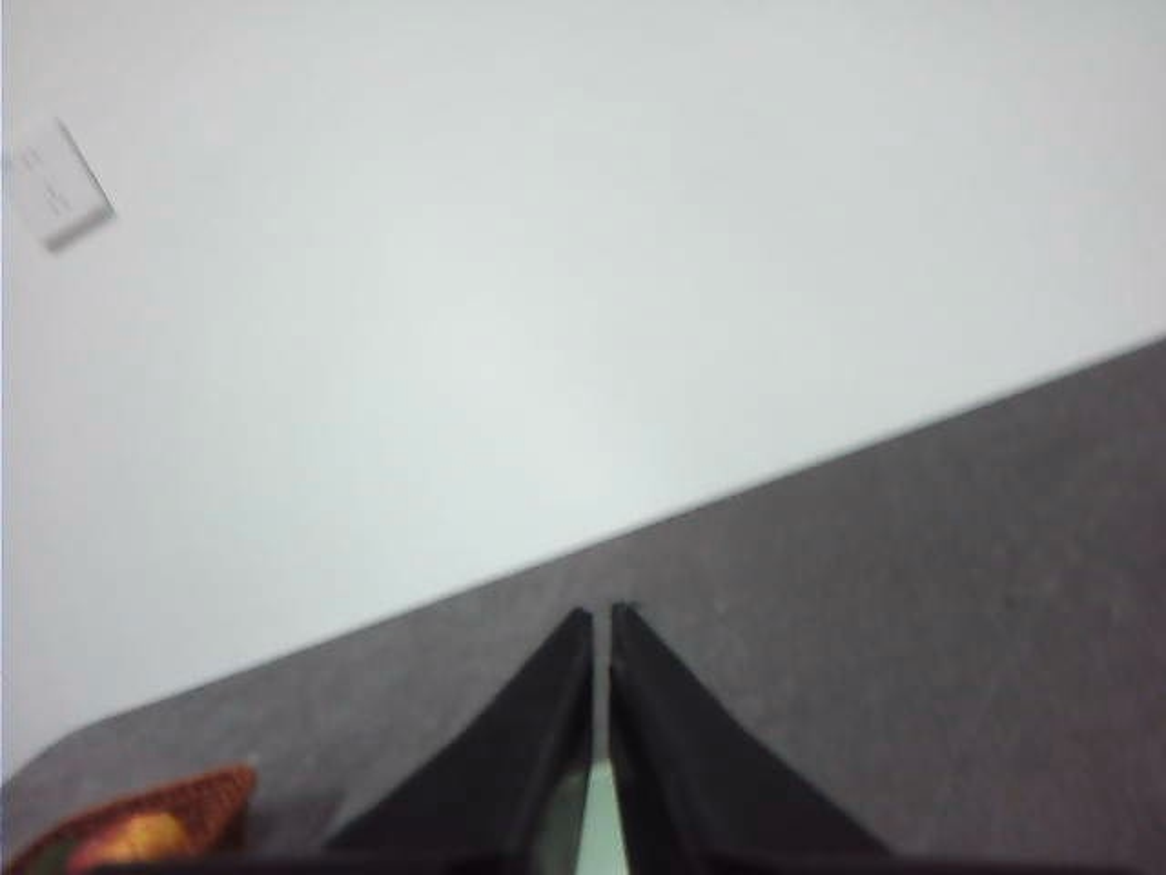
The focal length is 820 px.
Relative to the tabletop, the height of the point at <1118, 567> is 0 cm.
